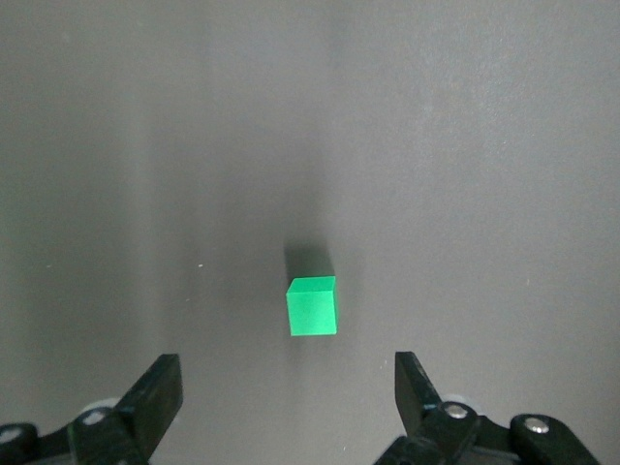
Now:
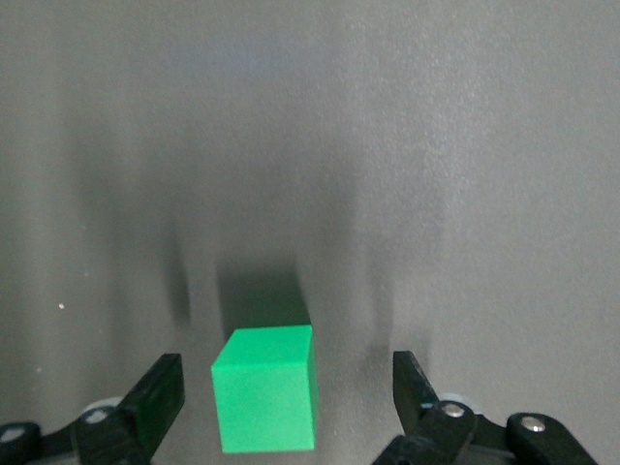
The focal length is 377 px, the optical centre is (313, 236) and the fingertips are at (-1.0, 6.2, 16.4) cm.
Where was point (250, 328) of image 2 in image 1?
[302, 278]
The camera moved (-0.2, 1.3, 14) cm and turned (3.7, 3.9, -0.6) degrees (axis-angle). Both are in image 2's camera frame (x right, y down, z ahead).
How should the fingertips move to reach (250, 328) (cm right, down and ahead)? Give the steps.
Same point in image 1: (302, 278)
Lens distortion: small, but the shift is too small to rely on once the turn is undone
Estimated depth ≈ 16.9 cm
Right of the camera = (x - centre x) × depth / focal length = (250 - 313) × 16.9 / 377 = -2.8 cm
Down from the camera = (y - centre y) × depth / focal length = (328 - 236) × 16.9 / 377 = 4.1 cm
Offset = (right, down, depth) - fingertips = (-2.8, 4.1, 16.9) - (-1.0, 6.2, 16.4) = (-1.8, -2.1, 0.5) cm
Between the fingers? no
